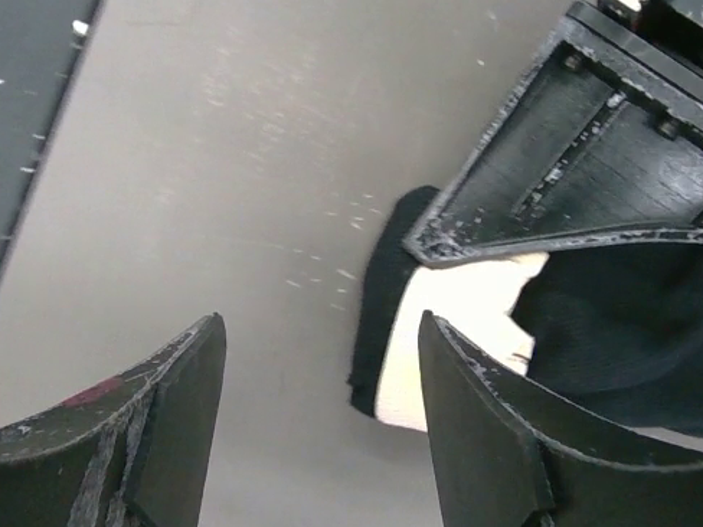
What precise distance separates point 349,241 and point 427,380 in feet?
0.28

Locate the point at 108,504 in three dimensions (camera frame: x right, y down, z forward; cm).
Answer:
(-3.1, 3.1, 7.1)

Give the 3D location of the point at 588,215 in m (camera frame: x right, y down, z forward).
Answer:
(0.068, -0.014, 0.163)

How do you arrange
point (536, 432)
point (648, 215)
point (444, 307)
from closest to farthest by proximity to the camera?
point (536, 432) → point (648, 215) → point (444, 307)

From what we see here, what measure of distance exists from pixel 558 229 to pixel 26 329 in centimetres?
18.3

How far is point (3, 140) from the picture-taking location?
0.19 m

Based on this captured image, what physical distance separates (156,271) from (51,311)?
4.0cm

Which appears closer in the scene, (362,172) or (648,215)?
(648,215)

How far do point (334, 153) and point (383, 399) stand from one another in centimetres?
9.0

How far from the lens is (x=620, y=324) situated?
205 millimetres

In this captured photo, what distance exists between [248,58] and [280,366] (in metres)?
0.11

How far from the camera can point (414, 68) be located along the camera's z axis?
0.678 feet

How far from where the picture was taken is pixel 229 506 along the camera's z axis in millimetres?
218

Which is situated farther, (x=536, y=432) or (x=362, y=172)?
(x=362, y=172)

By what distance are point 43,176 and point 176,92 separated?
0.06 meters

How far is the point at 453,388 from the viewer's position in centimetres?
11.2

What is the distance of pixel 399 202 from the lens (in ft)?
0.69

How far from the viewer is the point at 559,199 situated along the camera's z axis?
165 mm

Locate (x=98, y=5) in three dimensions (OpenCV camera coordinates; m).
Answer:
(-0.086, -0.088, 0.187)

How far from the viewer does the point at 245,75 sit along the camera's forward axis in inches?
7.80

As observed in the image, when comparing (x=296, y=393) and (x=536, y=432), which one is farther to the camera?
(x=296, y=393)

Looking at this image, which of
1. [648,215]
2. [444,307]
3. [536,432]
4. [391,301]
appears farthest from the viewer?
[391,301]

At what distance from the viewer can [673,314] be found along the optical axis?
0.20m
